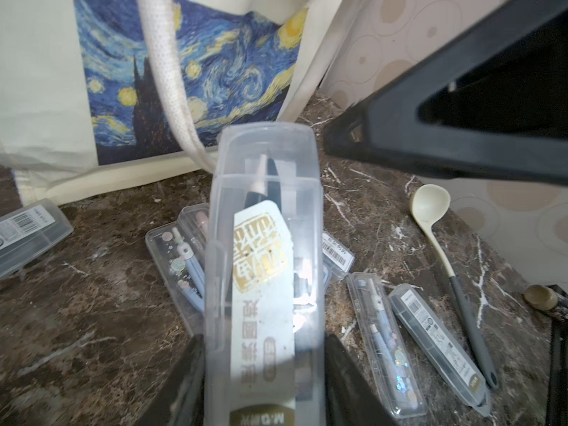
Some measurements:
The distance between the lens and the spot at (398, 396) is 9.8 in.
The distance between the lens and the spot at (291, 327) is 3.2 in.
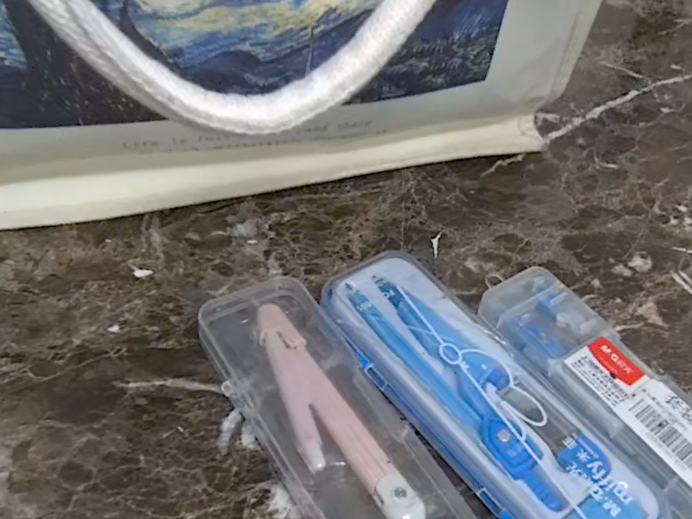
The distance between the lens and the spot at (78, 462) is 9.2 in.
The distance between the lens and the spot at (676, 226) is 14.3 in.
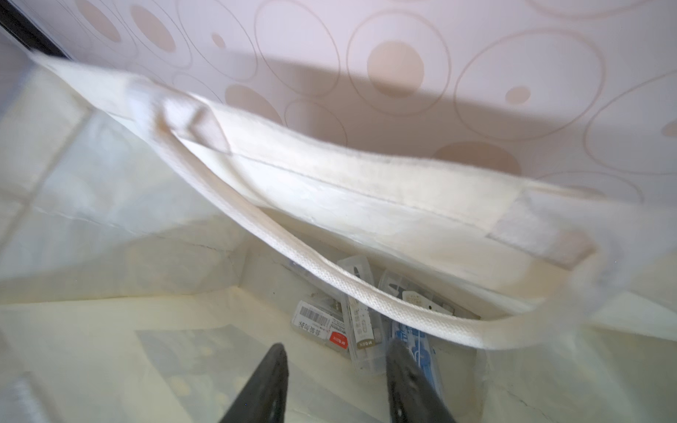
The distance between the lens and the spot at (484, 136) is 10.4 in.
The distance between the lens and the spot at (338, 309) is 12.9 in.
